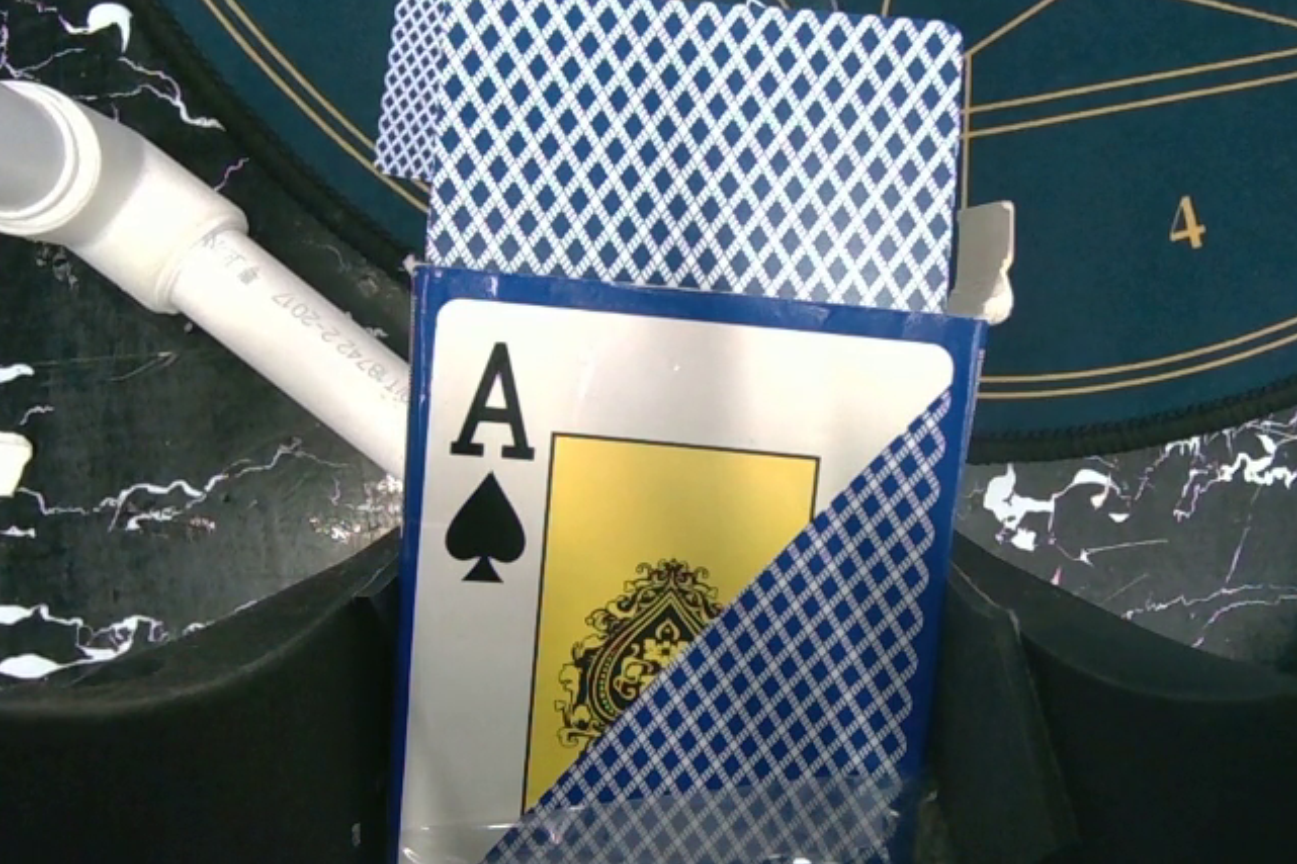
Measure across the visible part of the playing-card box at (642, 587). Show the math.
Actual size ≈ 5.9 cm
Edges: (402, 566), (934, 613)
Size in pixels = √((934 − 402)² + (613 − 566)²) = 534 px
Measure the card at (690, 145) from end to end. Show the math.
Actual size ≈ 6.1 cm
Edges: (437, 125), (958, 168)
Size in pixels = √((958 − 437)² + (168 − 125)²) = 523 px
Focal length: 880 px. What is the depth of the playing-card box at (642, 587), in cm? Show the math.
Distance = focal length × actual size / size in pixels = 880 × 5.9 / 534 = 9.7 cm
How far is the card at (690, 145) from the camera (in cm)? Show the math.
Distance = focal length × actual size / size in pixels = 880 × 6.1 / 523 = 10.3 cm
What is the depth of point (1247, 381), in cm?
26.5
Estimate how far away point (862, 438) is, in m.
0.10
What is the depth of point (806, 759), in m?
0.10
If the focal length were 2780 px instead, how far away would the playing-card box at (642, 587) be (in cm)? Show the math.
Distance = focal length × actual size / size in pixels = 2780 × 5.9 / 534 = 30.7 cm
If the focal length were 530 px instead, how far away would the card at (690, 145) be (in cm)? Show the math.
Distance = focal length × actual size / size in pixels = 530 × 6.1 / 523 = 6.2 cm
